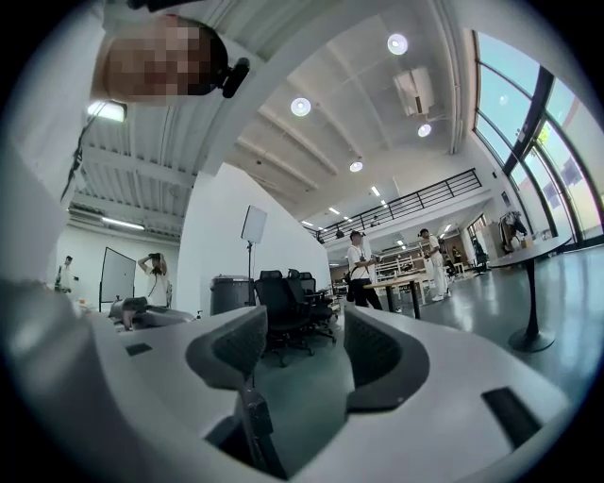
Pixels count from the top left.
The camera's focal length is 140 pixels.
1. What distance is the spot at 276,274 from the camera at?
About 2.226m from the camera.
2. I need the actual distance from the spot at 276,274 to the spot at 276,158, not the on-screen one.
Somewhere around 5.623m.
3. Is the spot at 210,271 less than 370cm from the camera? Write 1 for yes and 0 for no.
1
